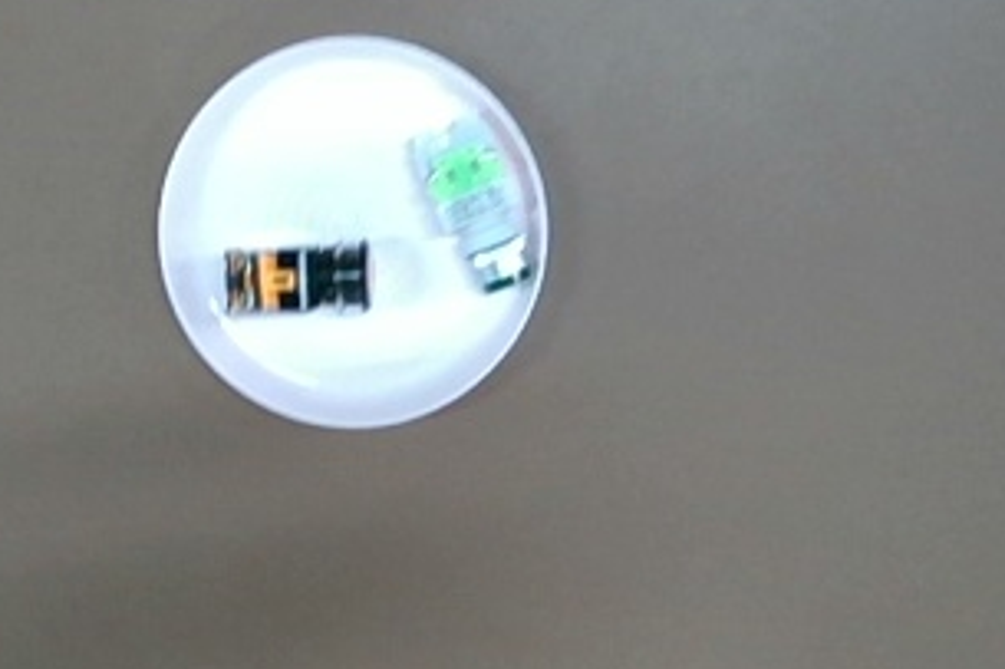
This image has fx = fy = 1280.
Operator: Find the true width of the plate seen at x=298, y=153.
Robot: 18.3 centimetres
Operator: What's the z-distance of the plate seen at x=298, y=153 from the camera?
Robot: 61.6 centimetres
